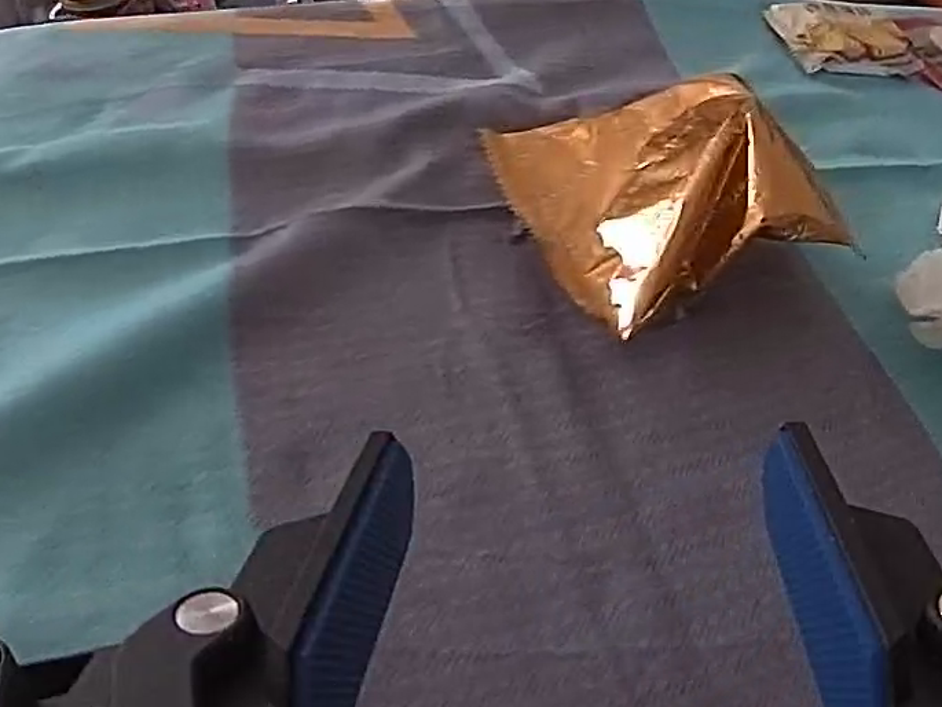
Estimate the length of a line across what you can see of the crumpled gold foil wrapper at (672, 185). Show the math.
True size ~ 7.3 cm
Edges: (538, 244), (787, 136)
Size in the image = sqrt((787 - 538)**2 + (244 - 136)**2) = 271 px
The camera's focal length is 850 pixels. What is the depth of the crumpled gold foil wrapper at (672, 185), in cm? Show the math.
Depth = focal length * true size / size in the image = 850 * 7.3 / 271 = 22.9 cm
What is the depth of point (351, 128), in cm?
25.5
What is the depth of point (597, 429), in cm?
19.3
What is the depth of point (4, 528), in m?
0.14
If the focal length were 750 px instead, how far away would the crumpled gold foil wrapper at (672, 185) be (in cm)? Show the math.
Depth = focal length * true size / size in the image = 750 * 7.3 / 271 = 20.2 cm
